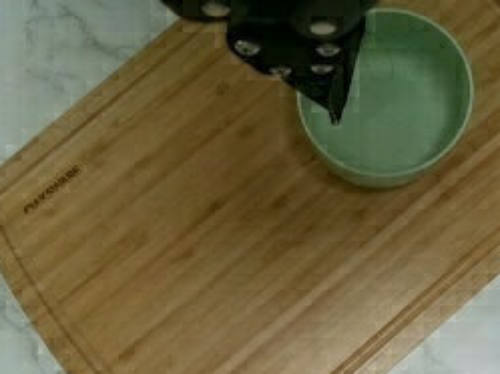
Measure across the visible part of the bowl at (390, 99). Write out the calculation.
Physical span ~ 12.1 cm
Opposite edges: (332, 168), (449, 35)
Span in pixels = sqrt((449 - 332)**2 + (168 - 35)**2) = 177 px
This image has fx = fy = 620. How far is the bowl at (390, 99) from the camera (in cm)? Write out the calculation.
Distance from the camera = focal length * physical span / span in pixels = 620 * 12.1 / 177 = 42.4 cm
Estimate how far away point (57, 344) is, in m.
0.432
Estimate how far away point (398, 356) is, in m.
0.428
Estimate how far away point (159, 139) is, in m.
0.454
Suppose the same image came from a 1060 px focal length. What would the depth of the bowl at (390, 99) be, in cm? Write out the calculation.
Distance from the camera = focal length * physical span / span in pixels = 1060 * 12.1 / 177 = 72.5 cm
